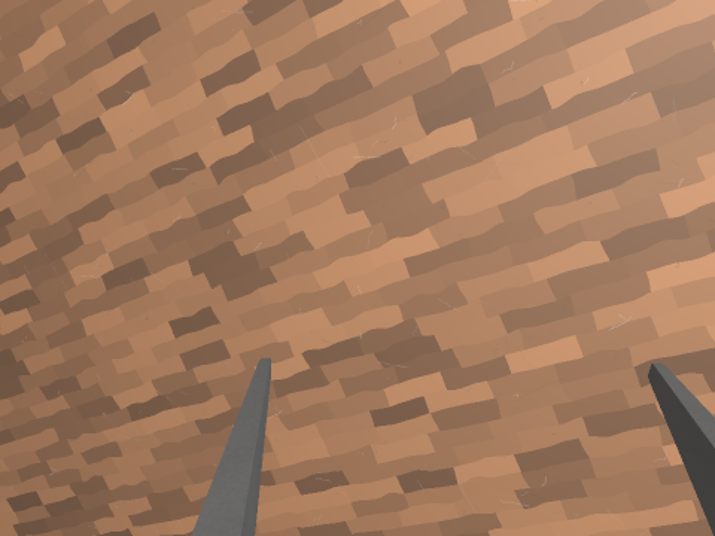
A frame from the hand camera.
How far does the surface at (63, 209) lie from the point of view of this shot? 0.372m
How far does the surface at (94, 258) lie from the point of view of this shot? 0.375m
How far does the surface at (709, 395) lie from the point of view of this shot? 0.291m
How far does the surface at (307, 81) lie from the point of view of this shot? 0.307m
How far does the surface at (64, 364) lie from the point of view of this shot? 0.405m
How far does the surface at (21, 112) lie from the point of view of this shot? 0.363m
